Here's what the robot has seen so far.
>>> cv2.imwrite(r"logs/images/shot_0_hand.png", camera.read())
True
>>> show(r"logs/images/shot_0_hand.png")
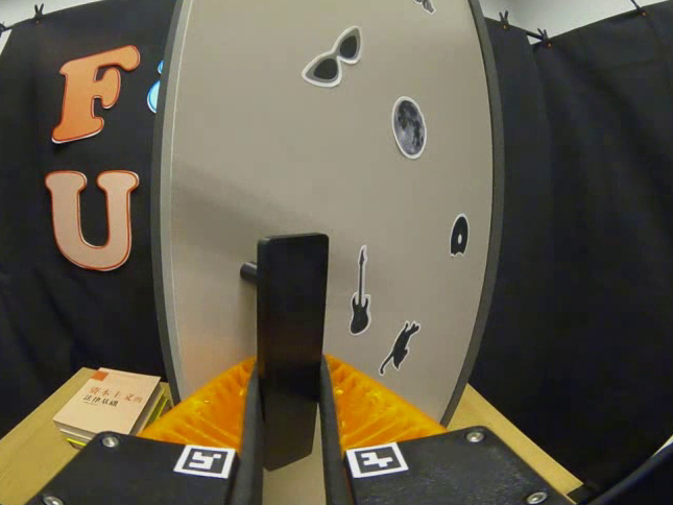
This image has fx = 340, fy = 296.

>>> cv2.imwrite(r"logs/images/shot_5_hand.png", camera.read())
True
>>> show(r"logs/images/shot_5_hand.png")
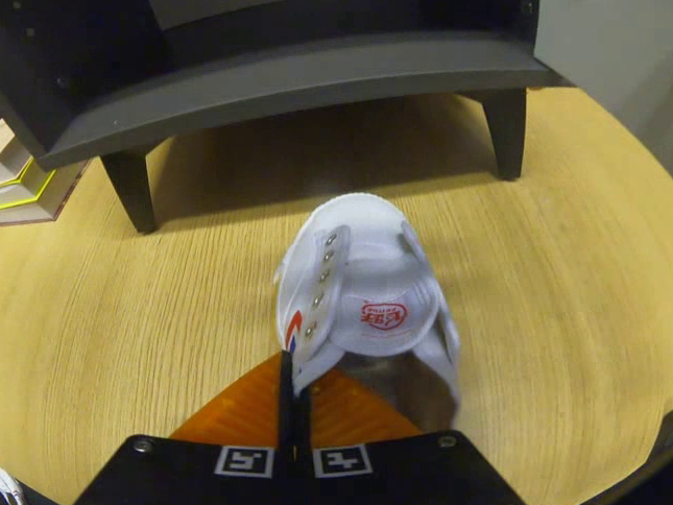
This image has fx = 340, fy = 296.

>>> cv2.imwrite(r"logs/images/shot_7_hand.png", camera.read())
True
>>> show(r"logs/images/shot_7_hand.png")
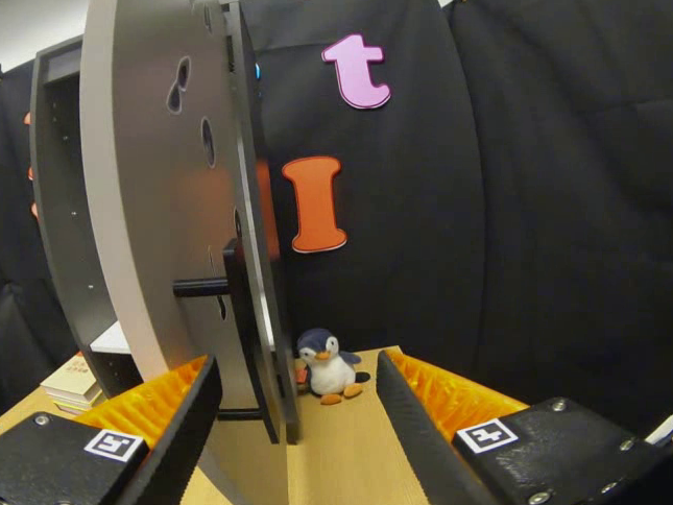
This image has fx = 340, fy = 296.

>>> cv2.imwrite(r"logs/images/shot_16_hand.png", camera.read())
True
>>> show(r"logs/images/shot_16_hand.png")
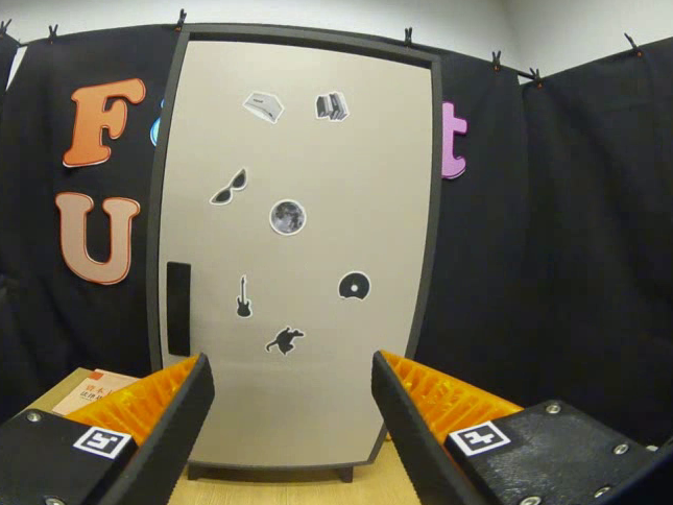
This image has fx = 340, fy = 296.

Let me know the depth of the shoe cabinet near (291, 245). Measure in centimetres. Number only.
43.5
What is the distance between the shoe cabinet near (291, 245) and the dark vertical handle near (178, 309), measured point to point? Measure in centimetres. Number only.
17.2
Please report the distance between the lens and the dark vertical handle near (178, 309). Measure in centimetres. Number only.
39.1
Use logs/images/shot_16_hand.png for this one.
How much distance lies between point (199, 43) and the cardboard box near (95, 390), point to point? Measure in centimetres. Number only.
87.8
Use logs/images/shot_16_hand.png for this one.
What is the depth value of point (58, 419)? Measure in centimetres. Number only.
6.5
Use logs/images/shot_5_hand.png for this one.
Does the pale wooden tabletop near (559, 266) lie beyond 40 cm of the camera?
Nope.
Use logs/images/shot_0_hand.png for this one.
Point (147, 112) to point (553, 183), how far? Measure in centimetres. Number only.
127.9
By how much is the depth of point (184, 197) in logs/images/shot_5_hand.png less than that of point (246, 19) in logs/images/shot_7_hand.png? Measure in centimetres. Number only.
53.7
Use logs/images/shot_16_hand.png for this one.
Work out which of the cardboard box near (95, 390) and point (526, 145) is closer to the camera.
cardboard box near (95, 390)
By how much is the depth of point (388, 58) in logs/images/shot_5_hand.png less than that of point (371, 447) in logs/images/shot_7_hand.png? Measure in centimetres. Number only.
42.4
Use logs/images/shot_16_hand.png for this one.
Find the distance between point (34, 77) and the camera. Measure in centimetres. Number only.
67.8
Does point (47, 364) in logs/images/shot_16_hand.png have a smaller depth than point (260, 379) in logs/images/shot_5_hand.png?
Nope.
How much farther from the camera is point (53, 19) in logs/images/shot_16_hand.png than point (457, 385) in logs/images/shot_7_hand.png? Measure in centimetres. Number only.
63.8
